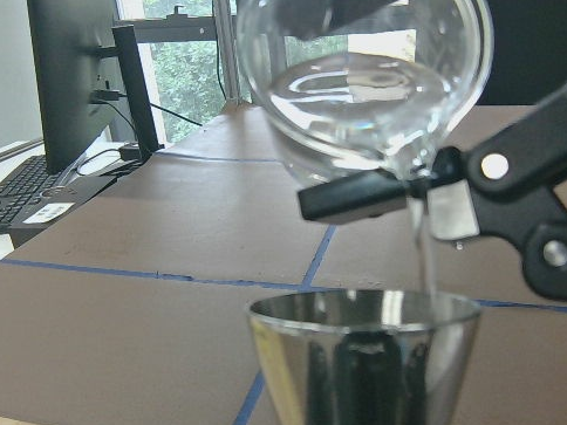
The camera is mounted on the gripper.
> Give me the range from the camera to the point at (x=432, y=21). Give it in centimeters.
19.6cm
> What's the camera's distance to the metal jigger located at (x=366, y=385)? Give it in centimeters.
18.4cm
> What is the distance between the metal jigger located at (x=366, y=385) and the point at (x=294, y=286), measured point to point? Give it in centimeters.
41.1cm
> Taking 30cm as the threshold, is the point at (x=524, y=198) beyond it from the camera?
No
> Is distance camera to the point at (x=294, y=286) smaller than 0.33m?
No
